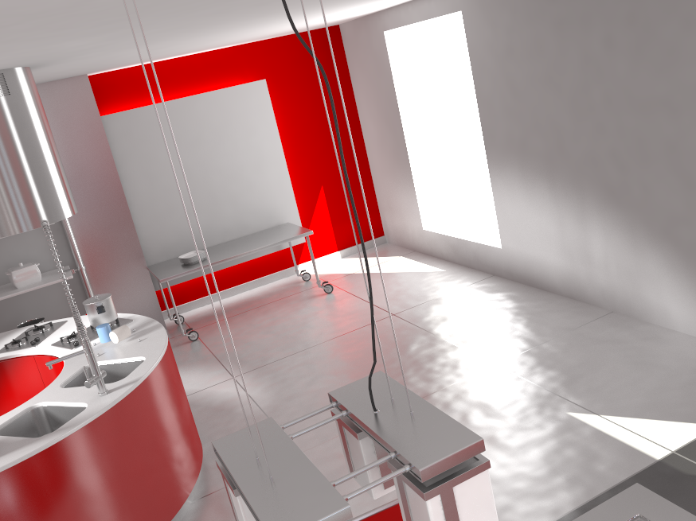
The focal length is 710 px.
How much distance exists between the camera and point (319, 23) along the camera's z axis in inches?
268

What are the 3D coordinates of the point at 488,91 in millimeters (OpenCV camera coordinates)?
(1169, -1404, 5825)

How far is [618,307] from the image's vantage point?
5.23m

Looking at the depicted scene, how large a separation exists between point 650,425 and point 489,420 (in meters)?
0.90

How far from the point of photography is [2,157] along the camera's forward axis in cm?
422

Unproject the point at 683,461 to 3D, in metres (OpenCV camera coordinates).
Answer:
(1.66, 1.00, 3.47)

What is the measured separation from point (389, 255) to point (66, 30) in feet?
17.6

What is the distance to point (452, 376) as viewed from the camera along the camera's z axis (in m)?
4.89

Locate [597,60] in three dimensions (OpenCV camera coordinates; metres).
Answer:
(1.66, -1.33, 4.65)

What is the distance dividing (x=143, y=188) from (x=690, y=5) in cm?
509

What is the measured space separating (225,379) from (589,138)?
334cm

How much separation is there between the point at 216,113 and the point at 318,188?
59.7 inches

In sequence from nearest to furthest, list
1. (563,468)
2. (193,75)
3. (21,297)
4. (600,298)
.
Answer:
(563,468)
(600,298)
(21,297)
(193,75)

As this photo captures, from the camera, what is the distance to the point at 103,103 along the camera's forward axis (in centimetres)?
703

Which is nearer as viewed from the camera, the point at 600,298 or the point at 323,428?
the point at 323,428

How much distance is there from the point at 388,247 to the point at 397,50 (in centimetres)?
233

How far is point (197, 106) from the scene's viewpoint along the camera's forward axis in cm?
711

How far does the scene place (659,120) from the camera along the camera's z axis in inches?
171

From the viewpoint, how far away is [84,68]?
567 cm

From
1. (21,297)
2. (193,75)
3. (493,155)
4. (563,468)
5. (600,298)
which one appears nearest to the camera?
(563,468)

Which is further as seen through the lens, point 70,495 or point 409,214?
point 409,214

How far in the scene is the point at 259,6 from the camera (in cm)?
384

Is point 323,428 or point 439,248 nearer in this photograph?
point 323,428
